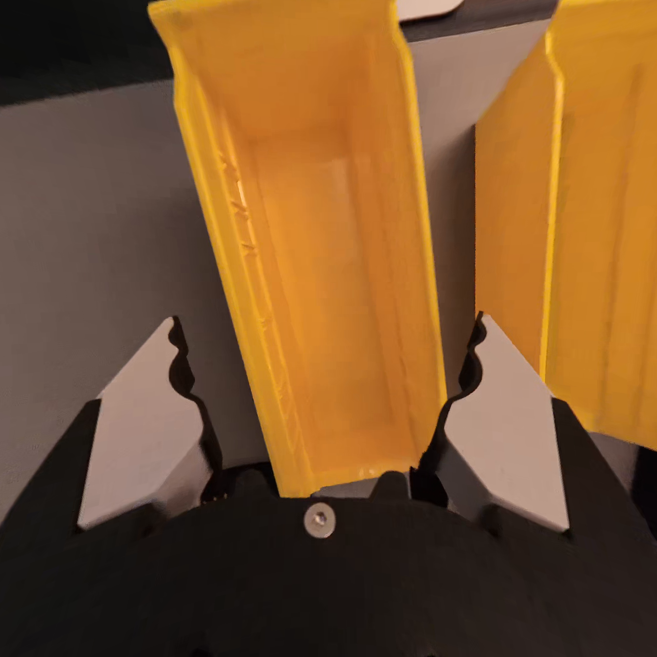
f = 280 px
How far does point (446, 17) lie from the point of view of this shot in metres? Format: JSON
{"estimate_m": 0.223}
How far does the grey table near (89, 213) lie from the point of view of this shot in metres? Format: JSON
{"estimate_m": 0.245}
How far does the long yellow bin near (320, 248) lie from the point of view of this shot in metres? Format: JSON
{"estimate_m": 0.246}
